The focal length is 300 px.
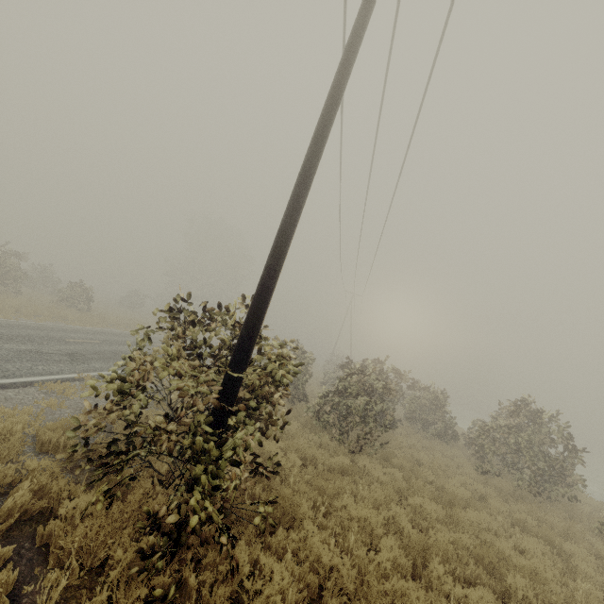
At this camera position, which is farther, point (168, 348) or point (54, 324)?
point (54, 324)

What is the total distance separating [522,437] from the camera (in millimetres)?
11422

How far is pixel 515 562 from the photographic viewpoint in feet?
19.7

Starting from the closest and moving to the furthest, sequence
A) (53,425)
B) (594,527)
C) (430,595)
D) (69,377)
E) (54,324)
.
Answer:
(430,595) < (53,425) < (69,377) < (594,527) < (54,324)

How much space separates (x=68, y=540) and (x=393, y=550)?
16.3 feet

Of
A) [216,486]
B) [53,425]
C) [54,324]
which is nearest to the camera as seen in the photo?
[216,486]

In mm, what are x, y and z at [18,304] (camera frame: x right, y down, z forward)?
(-16258, 135, 17312)

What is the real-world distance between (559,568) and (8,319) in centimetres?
2183

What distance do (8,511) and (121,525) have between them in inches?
54.2

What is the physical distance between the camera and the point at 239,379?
4.26 metres

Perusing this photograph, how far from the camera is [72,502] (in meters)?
4.12

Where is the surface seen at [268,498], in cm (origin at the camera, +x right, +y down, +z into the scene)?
(-60, 353, 542)

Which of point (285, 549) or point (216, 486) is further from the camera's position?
point (285, 549)

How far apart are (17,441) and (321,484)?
5669 millimetres

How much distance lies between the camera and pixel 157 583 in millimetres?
3506

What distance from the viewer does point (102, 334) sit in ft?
54.7

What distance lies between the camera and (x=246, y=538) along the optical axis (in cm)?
470

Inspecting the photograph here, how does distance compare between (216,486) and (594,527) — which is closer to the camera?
(216,486)

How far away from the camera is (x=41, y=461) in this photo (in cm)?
452

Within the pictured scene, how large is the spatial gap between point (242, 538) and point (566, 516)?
39.7ft

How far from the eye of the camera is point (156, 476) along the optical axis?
5.63 metres

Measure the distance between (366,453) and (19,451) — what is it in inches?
378
